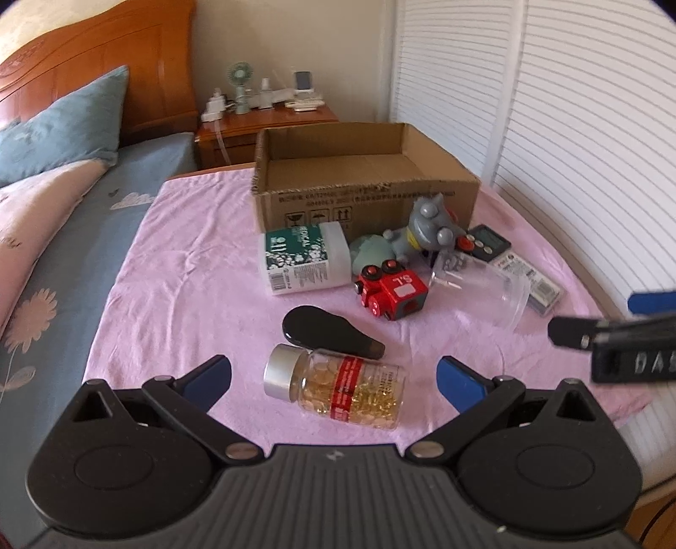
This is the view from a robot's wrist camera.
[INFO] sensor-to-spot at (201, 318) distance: 28cm
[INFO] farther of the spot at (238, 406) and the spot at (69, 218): the spot at (69, 218)
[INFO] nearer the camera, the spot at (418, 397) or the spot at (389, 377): the spot at (389, 377)
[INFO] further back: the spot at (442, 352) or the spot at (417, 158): the spot at (417, 158)
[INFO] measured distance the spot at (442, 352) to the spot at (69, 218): 86cm
